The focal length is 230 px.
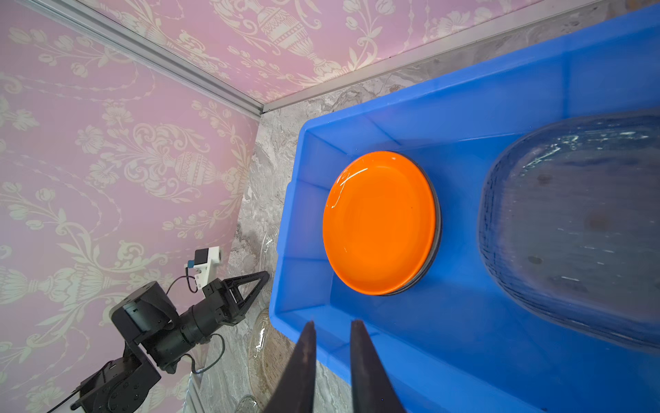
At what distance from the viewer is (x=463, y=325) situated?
223 mm

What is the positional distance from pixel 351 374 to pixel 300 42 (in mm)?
447

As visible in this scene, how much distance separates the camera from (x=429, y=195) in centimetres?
22.7

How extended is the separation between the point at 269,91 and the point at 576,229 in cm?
61.6

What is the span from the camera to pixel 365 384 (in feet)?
0.20

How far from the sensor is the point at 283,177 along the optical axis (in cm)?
50.2

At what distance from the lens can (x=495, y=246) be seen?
0.20 metres

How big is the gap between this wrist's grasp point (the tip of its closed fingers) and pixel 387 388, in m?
0.04

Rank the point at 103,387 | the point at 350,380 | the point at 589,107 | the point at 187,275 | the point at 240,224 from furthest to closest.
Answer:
the point at 240,224
the point at 187,275
the point at 103,387
the point at 589,107
the point at 350,380

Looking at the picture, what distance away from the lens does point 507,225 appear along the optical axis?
200mm

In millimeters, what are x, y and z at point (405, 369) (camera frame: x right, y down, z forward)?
(68, 145, 214)

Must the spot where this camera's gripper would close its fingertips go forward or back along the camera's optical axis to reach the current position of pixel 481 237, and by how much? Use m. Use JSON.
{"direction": "forward", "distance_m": 0.109}

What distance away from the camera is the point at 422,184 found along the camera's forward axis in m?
0.23

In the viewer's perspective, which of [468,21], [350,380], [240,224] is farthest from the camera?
[240,224]

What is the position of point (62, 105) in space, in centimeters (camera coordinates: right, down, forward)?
(-51.4, -17.1, 44.3)

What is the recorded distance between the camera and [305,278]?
31.3 centimetres

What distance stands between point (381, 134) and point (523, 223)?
16.0 cm

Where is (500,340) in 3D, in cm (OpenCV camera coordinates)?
(14.7, 11.4, 20.2)

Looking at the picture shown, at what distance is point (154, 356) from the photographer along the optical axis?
369mm

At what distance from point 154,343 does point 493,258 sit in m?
0.49

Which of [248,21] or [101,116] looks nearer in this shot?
[248,21]

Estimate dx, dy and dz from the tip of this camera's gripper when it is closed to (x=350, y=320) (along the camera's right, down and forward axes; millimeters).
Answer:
(25, 95, 208)

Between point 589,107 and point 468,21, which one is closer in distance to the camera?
point 589,107

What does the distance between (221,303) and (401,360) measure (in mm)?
303

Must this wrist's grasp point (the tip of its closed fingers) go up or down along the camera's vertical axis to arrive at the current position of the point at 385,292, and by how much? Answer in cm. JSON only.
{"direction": "down", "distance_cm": 3.6}

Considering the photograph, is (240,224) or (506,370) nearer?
(506,370)

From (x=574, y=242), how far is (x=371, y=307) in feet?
0.67
